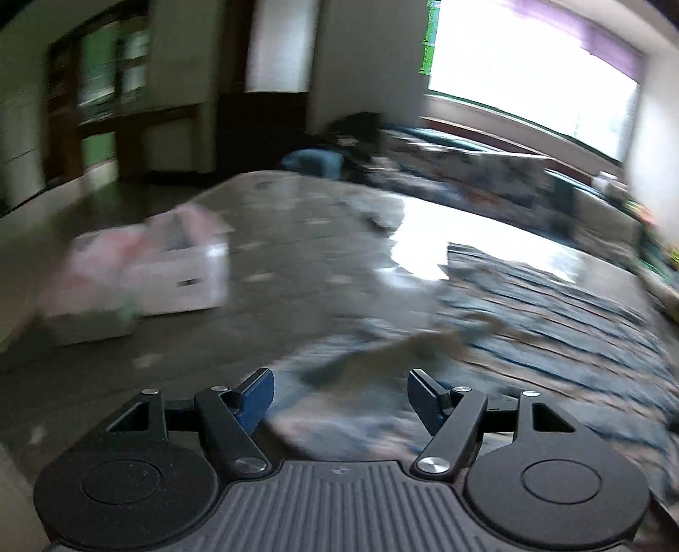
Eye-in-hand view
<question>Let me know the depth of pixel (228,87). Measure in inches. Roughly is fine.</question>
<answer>80</answer>
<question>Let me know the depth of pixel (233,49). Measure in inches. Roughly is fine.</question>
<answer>72</answer>
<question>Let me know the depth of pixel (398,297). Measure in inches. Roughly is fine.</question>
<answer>13</answer>
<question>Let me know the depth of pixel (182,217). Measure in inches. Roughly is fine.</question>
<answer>11</answer>
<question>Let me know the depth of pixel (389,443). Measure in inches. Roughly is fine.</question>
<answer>7</answer>
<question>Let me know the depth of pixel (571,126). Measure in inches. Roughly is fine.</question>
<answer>78</answer>
